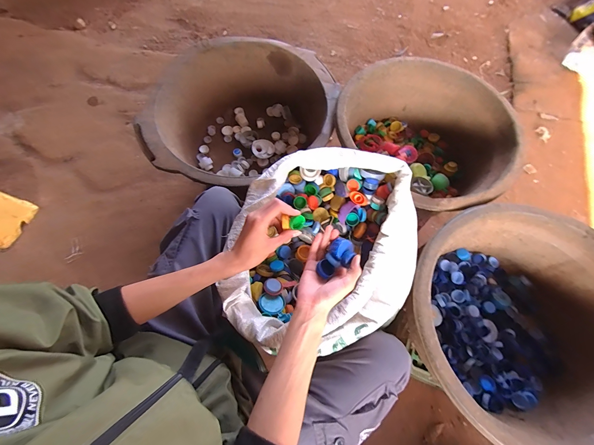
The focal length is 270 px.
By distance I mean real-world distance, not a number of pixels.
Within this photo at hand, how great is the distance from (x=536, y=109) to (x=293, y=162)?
1536 mm

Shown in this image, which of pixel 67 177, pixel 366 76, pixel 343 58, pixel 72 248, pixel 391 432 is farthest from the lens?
pixel 343 58

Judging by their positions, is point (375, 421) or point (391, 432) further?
point (391, 432)

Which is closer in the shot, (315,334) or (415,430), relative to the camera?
(315,334)

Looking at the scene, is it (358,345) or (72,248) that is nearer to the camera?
(358,345)

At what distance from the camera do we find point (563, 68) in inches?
55.90

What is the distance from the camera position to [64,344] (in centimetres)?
32.7

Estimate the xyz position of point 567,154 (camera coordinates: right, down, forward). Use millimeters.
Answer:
(1257, -314, 1252)

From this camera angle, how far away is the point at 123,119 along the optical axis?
1.366m

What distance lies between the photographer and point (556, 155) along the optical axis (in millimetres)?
1255

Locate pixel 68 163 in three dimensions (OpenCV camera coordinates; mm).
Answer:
(-1115, -289, 1314)

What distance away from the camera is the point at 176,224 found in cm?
56.7

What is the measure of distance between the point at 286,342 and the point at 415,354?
0.507 meters

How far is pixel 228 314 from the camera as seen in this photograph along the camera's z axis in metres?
0.476

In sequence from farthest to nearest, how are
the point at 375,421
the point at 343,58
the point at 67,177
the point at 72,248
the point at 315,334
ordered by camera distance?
the point at 343,58, the point at 67,177, the point at 72,248, the point at 375,421, the point at 315,334

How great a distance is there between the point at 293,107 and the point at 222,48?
0.979 ft

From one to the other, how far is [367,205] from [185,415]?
486 mm

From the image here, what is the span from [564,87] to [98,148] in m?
2.415

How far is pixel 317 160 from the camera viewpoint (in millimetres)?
562

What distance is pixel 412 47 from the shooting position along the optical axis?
63.95 inches

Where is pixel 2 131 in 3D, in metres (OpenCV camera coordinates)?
(-1.507, -0.464, 1.378)

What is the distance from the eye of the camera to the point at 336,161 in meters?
0.560

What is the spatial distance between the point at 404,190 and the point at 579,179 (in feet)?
4.095
